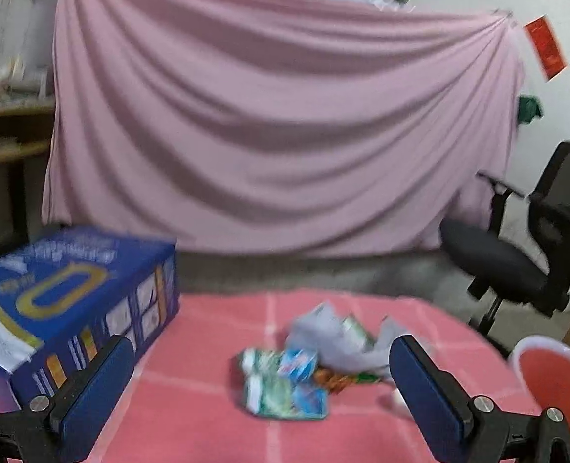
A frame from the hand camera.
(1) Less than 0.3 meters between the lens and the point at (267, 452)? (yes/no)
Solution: Yes.
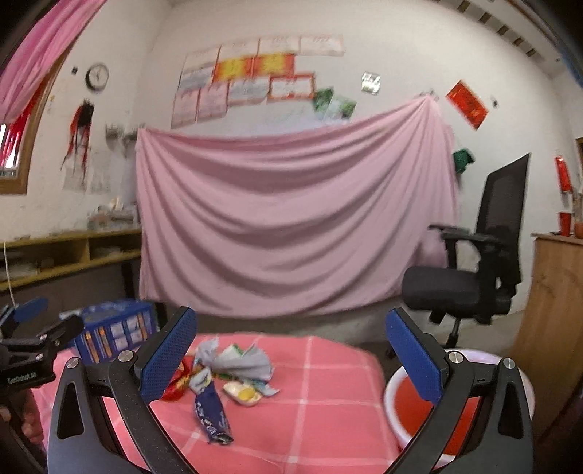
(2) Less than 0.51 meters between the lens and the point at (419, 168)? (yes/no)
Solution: No.
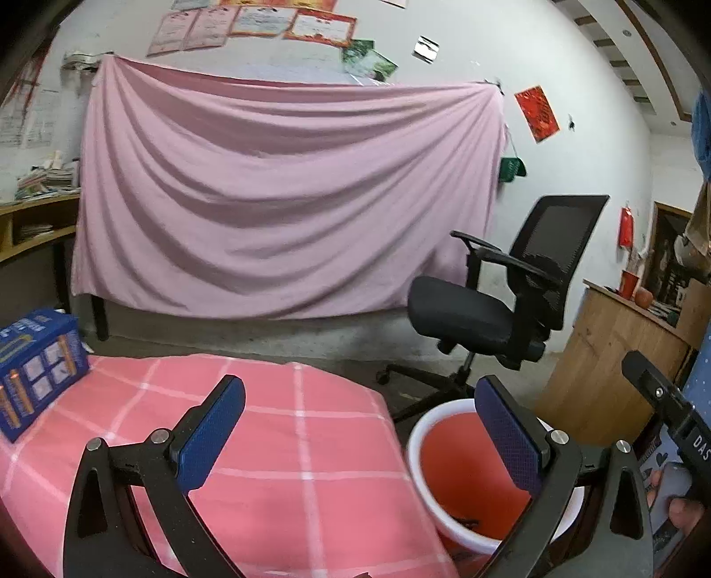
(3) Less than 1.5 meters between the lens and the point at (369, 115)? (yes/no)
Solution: Yes.
